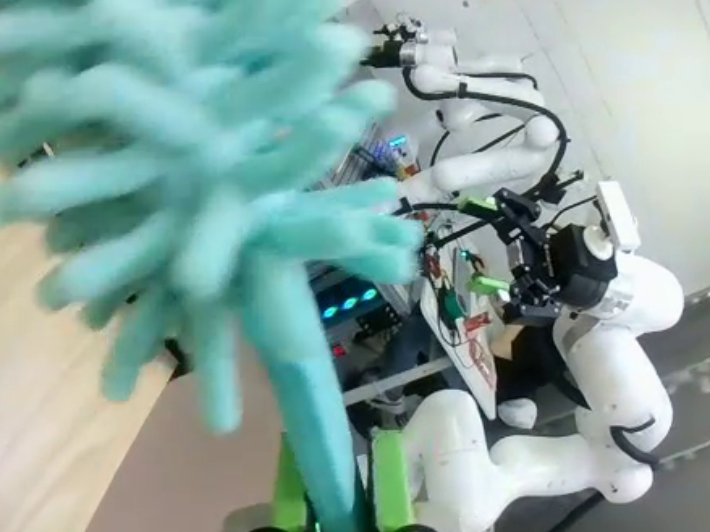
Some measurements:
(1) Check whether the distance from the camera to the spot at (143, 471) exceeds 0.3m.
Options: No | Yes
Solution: Yes
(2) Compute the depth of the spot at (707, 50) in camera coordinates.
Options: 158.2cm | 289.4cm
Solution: 289.4cm
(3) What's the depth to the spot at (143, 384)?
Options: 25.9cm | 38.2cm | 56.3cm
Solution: 25.9cm
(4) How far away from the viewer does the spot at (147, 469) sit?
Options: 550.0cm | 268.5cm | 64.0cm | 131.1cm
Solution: 64.0cm
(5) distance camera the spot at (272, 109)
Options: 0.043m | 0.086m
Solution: 0.086m
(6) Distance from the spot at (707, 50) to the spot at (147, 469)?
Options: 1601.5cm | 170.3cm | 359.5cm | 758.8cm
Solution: 359.5cm
